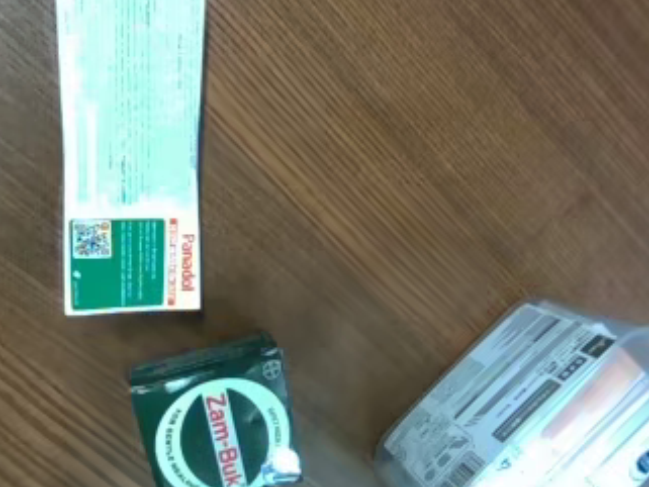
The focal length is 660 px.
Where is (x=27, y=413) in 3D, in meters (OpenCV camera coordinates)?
(-0.122, 0.070, 0.251)

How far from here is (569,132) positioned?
0.320 m

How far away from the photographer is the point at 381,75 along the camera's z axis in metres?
0.284

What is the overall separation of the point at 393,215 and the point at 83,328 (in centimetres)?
14.0

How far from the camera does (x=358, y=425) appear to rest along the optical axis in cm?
30.7

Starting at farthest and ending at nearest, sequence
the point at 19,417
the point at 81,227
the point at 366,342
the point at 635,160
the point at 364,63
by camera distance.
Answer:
the point at 635,160 > the point at 366,342 > the point at 364,63 > the point at 19,417 > the point at 81,227

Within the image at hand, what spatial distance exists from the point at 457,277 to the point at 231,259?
10.6 centimetres

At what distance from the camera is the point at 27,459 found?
0.254 m

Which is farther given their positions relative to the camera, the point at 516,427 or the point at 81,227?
the point at 516,427

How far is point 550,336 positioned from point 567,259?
5.1 cm

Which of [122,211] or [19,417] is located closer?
[122,211]

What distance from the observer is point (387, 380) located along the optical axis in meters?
0.308

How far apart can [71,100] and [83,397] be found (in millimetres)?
123

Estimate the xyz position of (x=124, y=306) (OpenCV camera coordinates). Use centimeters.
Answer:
(-7.3, 2.3, 23.2)

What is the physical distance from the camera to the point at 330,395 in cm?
29.9

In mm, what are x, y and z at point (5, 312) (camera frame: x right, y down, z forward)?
(-127, 27, 242)

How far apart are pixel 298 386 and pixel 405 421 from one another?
0.176 feet

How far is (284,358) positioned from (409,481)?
74 mm

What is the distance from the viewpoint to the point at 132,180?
225mm

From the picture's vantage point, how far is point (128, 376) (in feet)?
0.867

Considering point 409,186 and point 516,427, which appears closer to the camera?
point 516,427

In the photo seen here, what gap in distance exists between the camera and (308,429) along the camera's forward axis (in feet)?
0.978

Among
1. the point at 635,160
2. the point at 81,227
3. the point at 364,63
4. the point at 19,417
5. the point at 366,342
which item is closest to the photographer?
the point at 81,227
